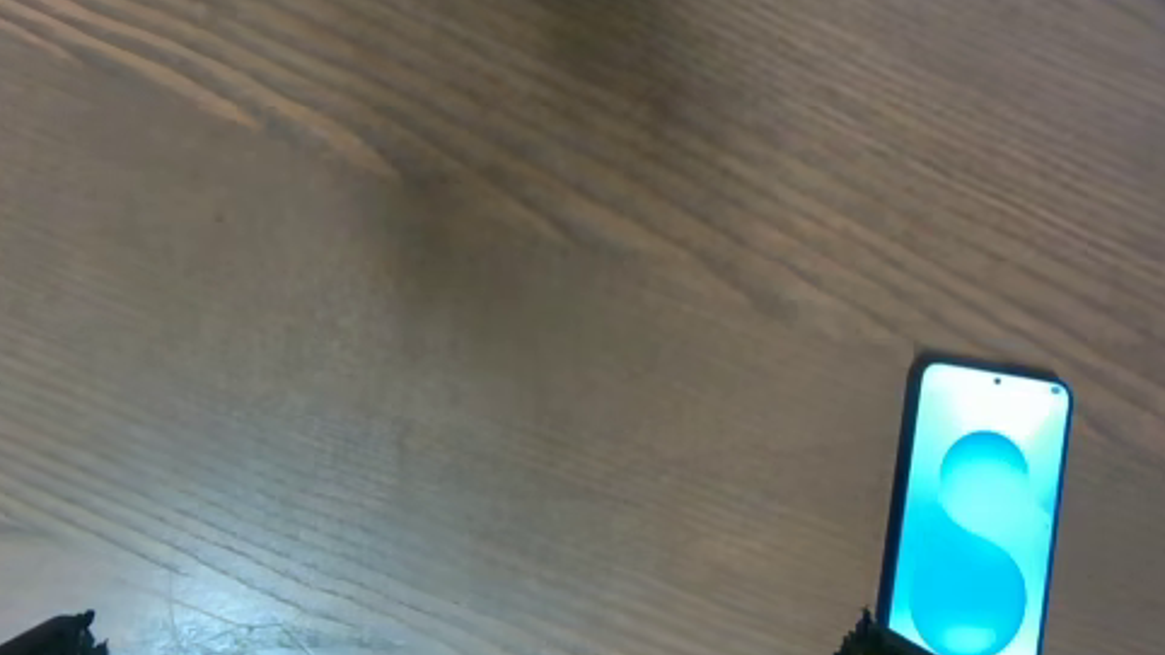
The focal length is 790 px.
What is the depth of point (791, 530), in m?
0.342
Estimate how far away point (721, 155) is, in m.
0.343
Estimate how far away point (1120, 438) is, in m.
0.362
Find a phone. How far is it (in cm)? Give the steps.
Position in the image: (987, 412)
Opposite edges: (891, 518), (1054, 540)
Size in pixels = sqrt((1054 - 891)^2 + (540 - 518)^2) = 164 px
Real size: about 7.5 cm
Distance from the camera = focal length * real size / size in pixels = 790 * 7.5 / 164 = 36.1 cm
